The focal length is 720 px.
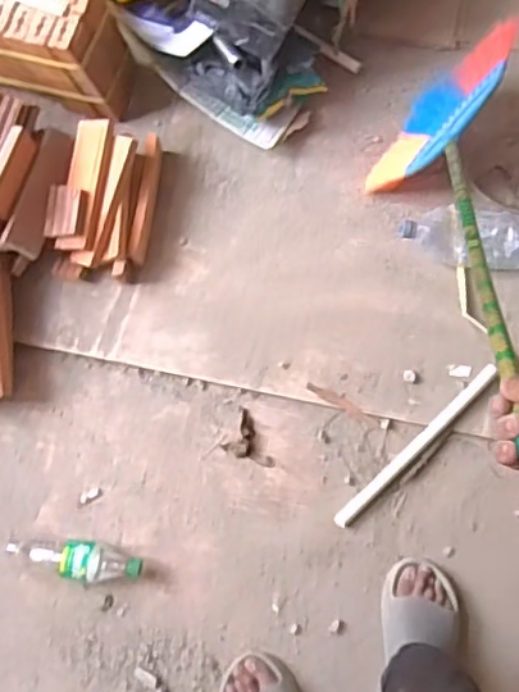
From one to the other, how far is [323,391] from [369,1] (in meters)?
0.726

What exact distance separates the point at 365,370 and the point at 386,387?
4.4cm

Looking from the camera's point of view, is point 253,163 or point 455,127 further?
point 253,163

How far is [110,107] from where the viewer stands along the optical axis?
129.1cm

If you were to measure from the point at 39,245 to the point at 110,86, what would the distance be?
311mm

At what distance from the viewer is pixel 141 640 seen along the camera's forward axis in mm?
1173

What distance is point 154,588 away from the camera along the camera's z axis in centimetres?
118.9

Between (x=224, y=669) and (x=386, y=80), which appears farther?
(x=386, y=80)

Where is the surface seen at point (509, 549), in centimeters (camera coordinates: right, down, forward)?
(39.4, 31.9, 113.7)

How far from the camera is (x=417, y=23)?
4.201 ft

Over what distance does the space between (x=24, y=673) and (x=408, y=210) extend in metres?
0.965

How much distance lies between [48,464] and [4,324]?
0.794 feet

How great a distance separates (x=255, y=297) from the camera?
4.045 feet

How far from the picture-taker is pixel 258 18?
1108 mm

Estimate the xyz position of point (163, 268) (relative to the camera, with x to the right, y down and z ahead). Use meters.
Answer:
(-0.168, -0.138, 1.272)

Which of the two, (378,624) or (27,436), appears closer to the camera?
(378,624)

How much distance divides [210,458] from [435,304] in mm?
455

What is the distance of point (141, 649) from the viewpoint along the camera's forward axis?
117.0cm

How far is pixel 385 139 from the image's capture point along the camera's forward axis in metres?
1.275

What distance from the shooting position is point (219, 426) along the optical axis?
1.222m

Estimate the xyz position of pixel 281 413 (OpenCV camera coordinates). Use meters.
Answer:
(0.037, 0.111, 1.207)
